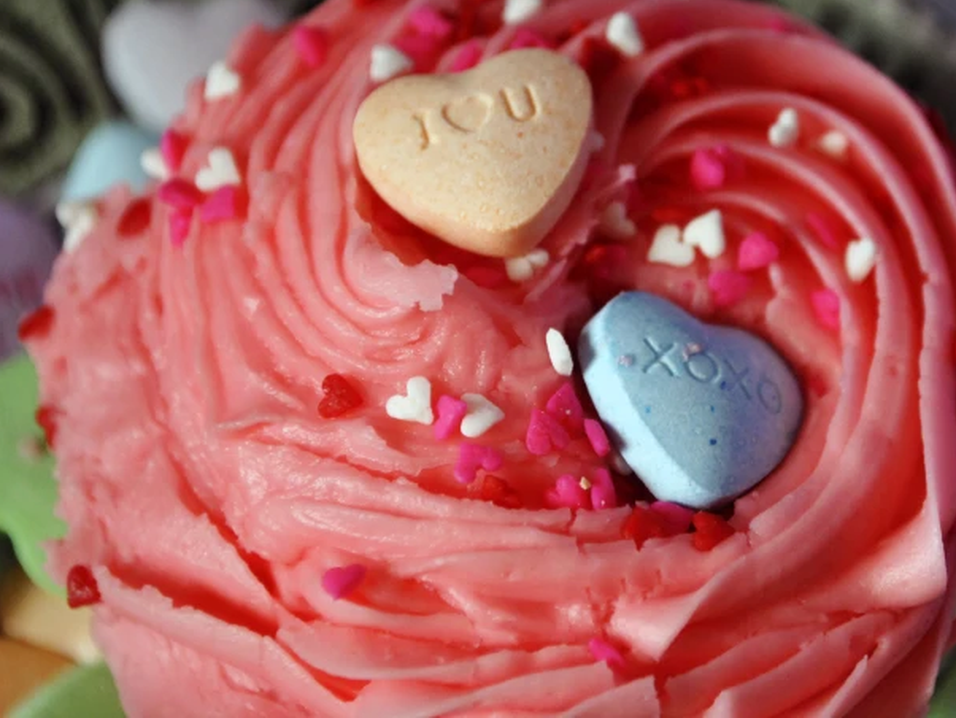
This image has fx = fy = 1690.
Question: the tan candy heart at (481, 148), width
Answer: 1.8 cm

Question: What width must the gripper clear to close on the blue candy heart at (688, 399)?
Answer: Somewhere near 1.8 cm.

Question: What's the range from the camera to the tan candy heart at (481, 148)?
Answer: Roughly 12.9 cm from the viewpoint.

